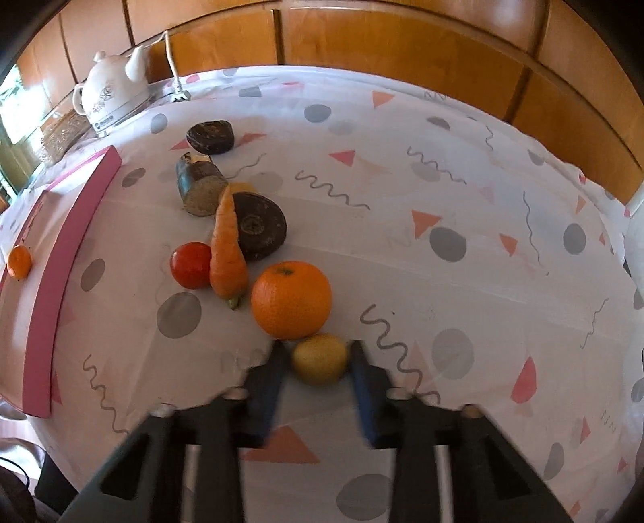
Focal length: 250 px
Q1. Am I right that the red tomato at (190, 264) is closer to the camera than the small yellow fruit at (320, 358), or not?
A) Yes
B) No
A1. B

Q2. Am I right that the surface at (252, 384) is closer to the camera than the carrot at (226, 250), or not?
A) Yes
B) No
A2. A

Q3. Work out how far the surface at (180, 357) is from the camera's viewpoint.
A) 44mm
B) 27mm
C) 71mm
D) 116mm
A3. D

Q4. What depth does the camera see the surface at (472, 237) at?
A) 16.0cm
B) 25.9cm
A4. A

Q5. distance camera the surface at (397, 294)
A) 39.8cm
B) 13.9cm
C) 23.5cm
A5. B

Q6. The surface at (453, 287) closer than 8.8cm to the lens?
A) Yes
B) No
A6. B

